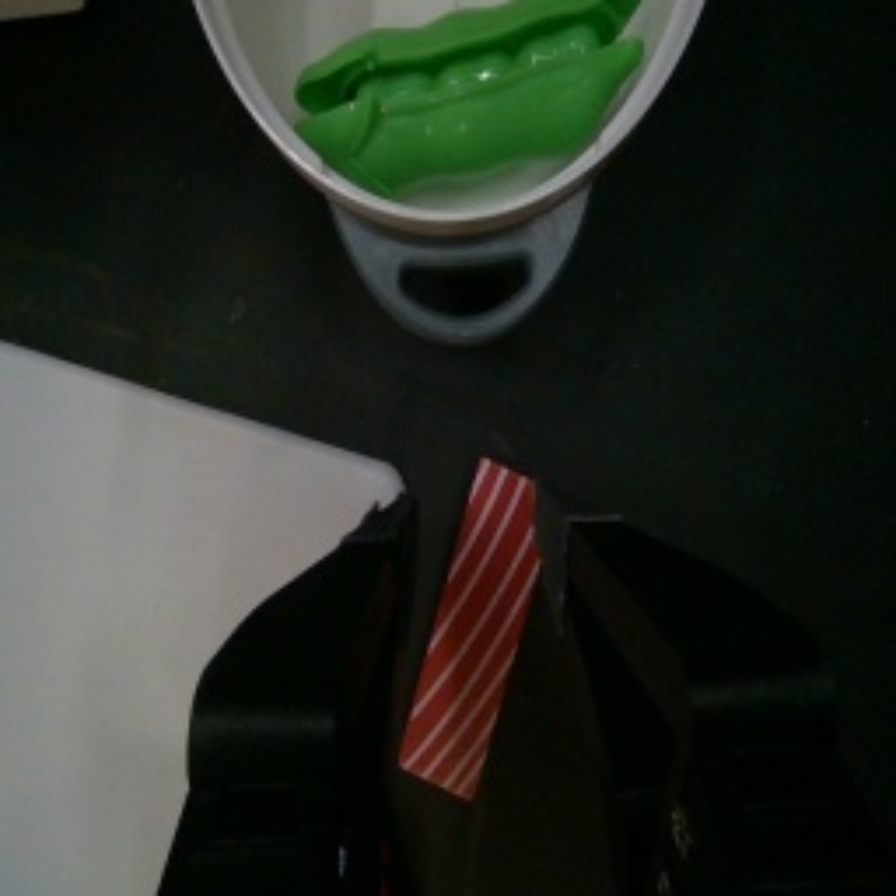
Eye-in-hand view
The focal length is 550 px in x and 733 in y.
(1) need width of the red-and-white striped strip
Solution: The red-and-white striped strip is roughly 1.0 inches across.
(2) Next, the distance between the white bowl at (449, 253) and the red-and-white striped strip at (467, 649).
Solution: distance from the white bowl to the red-and-white striped strip is roughly 3.5 inches
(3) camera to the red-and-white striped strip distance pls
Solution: In this image, the depth of the red-and-white striped strip is roughly 6.4 inches.
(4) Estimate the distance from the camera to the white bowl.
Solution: The estimated depth of the white bowl from the camera is 4.8 inches.
